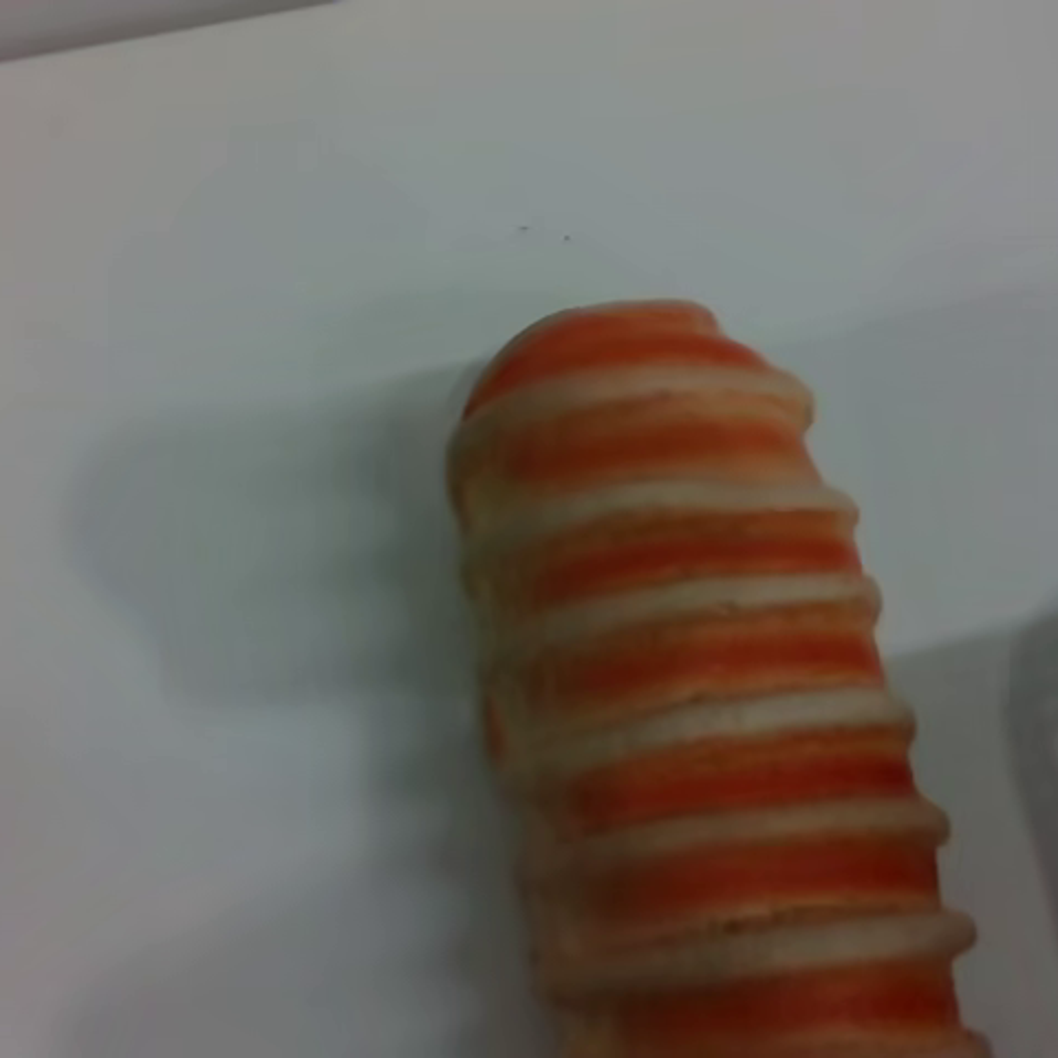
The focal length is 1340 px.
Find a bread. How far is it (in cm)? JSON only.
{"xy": [699, 732], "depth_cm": 17.9}
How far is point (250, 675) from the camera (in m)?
0.224
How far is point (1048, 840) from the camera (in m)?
0.218
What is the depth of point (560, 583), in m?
0.195
